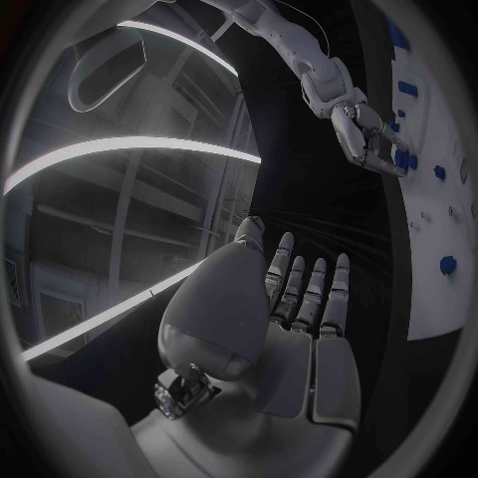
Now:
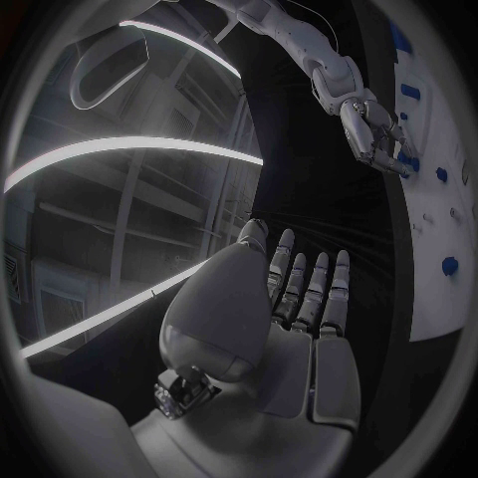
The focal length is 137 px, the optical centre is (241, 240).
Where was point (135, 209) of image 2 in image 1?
[134, 209]
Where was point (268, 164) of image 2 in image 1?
[266, 163]
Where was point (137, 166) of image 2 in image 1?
[135, 166]
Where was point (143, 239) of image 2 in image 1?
[142, 239]
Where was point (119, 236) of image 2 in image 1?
[118, 237]
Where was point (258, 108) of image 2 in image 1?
[256, 106]
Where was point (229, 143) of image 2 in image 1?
[227, 142]
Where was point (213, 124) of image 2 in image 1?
[211, 123]
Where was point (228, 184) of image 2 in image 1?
[226, 183]
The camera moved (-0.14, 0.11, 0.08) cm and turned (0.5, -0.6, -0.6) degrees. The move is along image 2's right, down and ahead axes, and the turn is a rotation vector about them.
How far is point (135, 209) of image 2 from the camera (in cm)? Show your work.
Match in image 1: (134, 209)
Lens distortion: too large to triangulate
Depth ≈ 169.3 cm
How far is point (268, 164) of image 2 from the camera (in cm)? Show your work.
Match in image 1: (266, 163)
Lens distortion: too large to triangulate
Depth ≈ 168.4 cm
